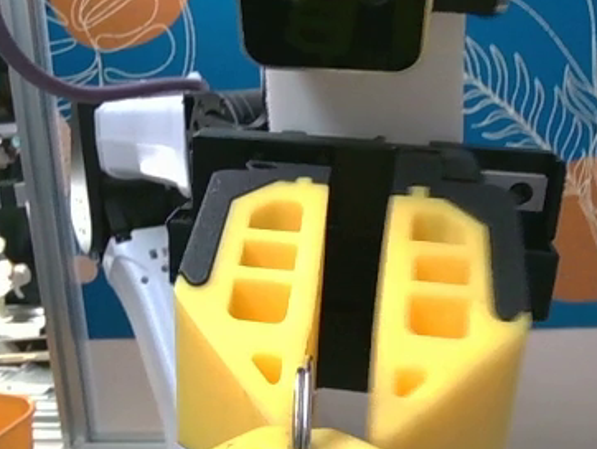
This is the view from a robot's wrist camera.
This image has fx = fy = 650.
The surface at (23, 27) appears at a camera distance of 26.9in.
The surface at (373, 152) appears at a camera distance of 6.1in.
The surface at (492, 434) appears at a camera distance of 4.2in.
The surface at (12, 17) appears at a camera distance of 26.9in.
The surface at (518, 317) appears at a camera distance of 4.4in.
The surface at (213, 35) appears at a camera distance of 27.1in.
